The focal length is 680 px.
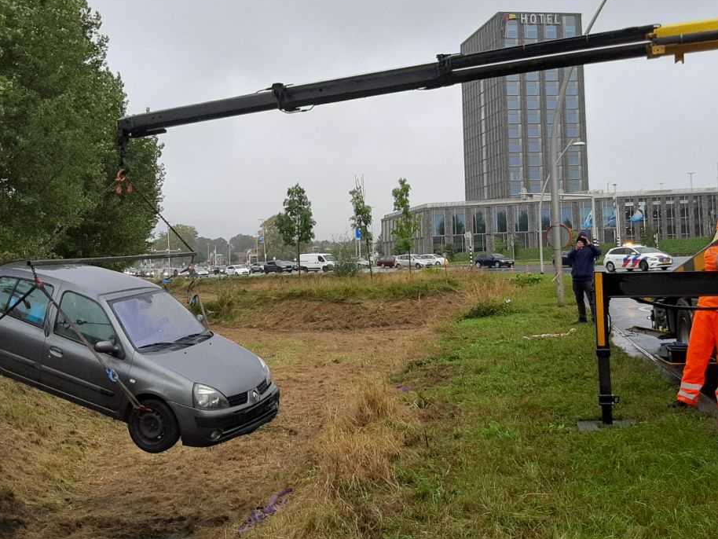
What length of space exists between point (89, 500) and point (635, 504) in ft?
18.8

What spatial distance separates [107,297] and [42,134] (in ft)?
20.3

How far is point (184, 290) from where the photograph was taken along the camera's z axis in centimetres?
603

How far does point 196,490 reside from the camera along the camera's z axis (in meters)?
7.64

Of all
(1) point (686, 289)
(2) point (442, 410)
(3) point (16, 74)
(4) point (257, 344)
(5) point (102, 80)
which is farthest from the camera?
(4) point (257, 344)

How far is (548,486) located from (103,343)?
3.17m

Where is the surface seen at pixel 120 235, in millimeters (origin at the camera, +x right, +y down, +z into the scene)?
(-8235, -1196, 23476)

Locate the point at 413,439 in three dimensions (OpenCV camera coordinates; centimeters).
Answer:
(51, 159, 642)

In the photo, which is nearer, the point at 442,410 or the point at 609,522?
the point at 609,522

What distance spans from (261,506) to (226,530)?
41 centimetres

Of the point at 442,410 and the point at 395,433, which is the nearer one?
the point at 395,433

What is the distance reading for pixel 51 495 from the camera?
24.9 feet

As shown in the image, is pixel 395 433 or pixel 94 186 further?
pixel 94 186

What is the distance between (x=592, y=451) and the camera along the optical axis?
556 centimetres

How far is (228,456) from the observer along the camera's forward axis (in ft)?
28.7

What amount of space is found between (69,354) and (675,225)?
80977 mm

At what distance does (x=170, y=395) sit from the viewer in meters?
4.02

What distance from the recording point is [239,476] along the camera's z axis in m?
7.95

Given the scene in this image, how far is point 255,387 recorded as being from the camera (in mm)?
4297

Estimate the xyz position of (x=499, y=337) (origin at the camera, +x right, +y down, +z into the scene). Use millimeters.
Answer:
(2758, 1326, 13378)

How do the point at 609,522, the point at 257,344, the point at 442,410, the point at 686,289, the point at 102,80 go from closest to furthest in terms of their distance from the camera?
the point at 609,522 < the point at 686,289 < the point at 442,410 < the point at 102,80 < the point at 257,344

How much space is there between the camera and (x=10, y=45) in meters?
10.6

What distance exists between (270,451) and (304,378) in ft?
11.6
